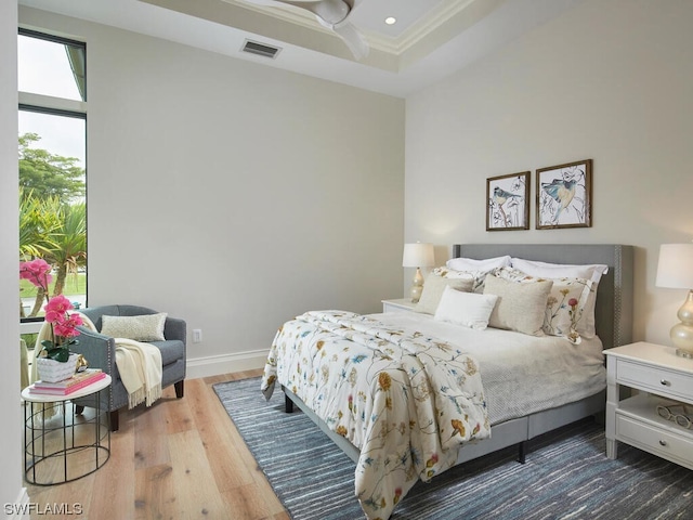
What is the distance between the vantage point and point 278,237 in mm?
4250

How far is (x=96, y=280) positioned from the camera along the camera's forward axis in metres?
3.40

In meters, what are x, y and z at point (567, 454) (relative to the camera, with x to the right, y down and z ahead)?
(1.37, 1.21, 2.44)

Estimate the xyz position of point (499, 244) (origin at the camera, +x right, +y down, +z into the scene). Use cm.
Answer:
(146, -15, 374)

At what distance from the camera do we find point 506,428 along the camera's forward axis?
221cm

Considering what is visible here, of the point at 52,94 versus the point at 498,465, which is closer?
the point at 498,465

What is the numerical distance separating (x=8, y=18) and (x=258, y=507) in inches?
96.8

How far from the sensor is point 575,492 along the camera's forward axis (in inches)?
81.0

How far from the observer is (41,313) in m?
3.27

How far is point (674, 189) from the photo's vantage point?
260cm

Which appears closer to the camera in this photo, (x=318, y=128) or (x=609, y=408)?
(x=609, y=408)

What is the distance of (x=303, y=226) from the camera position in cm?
439

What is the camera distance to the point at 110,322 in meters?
3.13

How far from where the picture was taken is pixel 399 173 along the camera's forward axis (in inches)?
199

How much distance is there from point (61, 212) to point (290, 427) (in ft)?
8.66

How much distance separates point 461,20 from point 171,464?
13.4ft

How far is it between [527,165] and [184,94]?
3.27 meters

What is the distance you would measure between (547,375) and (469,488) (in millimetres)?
835

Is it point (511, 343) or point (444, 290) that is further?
point (444, 290)

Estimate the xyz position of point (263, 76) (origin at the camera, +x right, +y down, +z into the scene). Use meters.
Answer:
(-0.87, -1.92, 4.12)

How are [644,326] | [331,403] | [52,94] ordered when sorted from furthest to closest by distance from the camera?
[52,94] > [644,326] > [331,403]

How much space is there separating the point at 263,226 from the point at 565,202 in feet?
9.33

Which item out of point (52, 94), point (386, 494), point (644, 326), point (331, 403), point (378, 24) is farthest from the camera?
point (378, 24)
